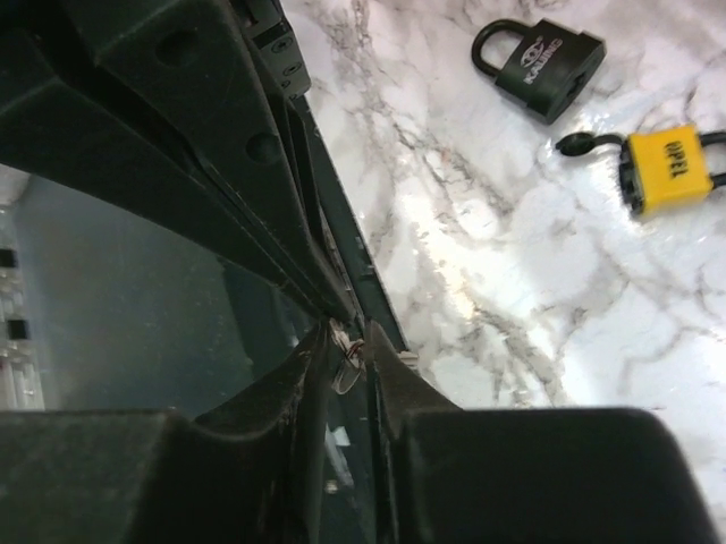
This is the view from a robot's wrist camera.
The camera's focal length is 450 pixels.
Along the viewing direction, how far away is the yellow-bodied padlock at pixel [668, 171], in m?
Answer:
The camera is 0.253 m from the yellow-bodied padlock at pixel [668, 171].
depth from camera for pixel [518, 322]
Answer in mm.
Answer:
Its depth is about 315 mm.
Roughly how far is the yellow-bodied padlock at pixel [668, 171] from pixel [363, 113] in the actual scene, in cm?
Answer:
23.7 cm or so.
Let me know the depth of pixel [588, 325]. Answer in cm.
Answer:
Depth: 29.3 cm.
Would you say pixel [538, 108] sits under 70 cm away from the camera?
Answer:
Yes
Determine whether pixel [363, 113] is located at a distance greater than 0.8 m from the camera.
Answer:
No
